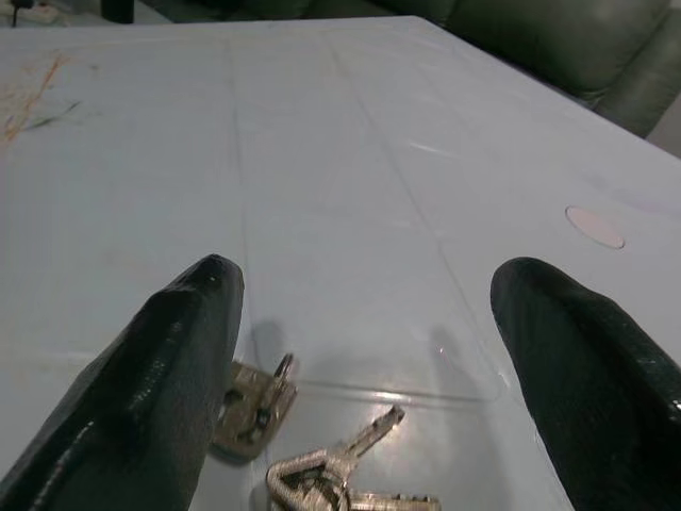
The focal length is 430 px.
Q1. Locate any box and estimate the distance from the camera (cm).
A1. no box in this image

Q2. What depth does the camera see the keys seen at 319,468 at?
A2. 13.2 cm

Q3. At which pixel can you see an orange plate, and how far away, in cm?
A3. no orange plate visible

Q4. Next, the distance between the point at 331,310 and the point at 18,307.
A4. 11.2 cm

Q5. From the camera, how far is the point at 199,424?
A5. 7.3 cm

